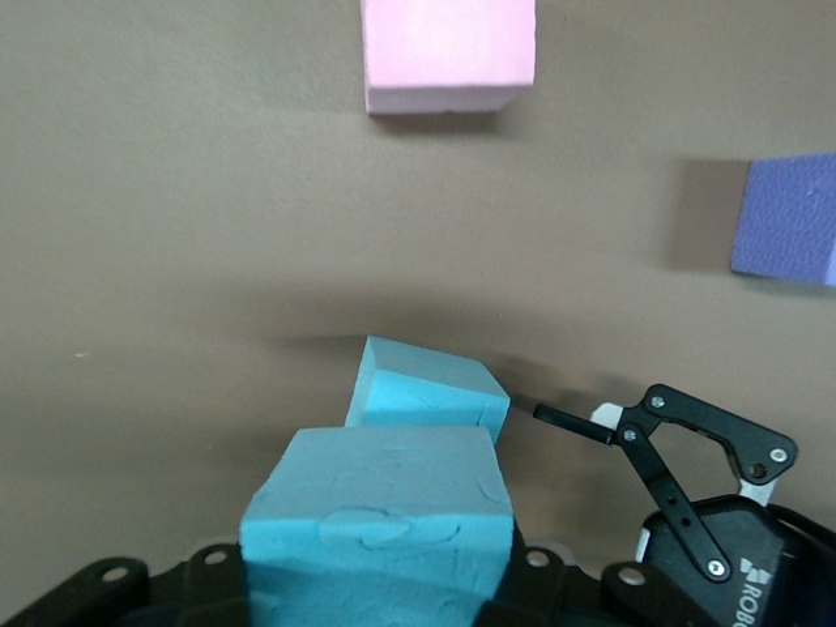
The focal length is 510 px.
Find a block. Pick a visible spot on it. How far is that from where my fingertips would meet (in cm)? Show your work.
Where the fingertips would meet: at (390, 510), depth: about 16.4 cm
Block: at (439, 55), depth: about 18.4 cm
Ahead = object depth - fingertip depth = 18.4 - 16.4 = 2.0 cm
Right of the fingertips: about 1.7 cm
Down from the fingertips: about -15.9 cm
Straight-line distance = sqrt(ahead^2 + right^2 + down^2) = sqrt(2.0^2 + 1.7^2 + (-15.9)^2) = 16.1 cm
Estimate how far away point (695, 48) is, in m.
0.252
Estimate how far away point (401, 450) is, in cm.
14.1
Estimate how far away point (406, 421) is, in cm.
21.1
